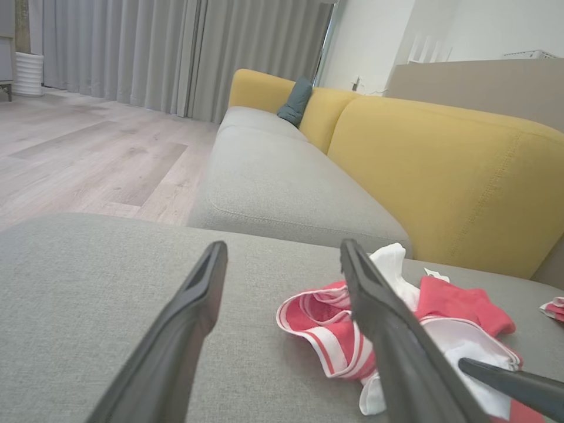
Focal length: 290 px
Q1. Is the cushion at 295,103 further back in the scene than the spot at 274,181?
A1. yes

Q2. Camera-to-spot at 133,185 range, in mm? Leave out the unit.
A2. 1392

Q3. Give the depth of the spot at 86,36 relative to the camera. Report lengths in mm. Leave out the unit.
A3. 3059

Q4. What's the spatial distance between the spot at 462,288 and the cushion at 295,103, in mm? Leave out the unit.
A4. 2168

Q5. Straight-line distance, the spot at 86,36 to the spot at 262,329, in mm? Leave out the unit.
A5. 4003

Q6. which one closer to camera, the spot at 462,288 or the spot at 380,124?
A6. spot at 462,288

Q7. The spot at 555,306 vs the spot at 262,329: is the first one nearer the camera?
A7. no

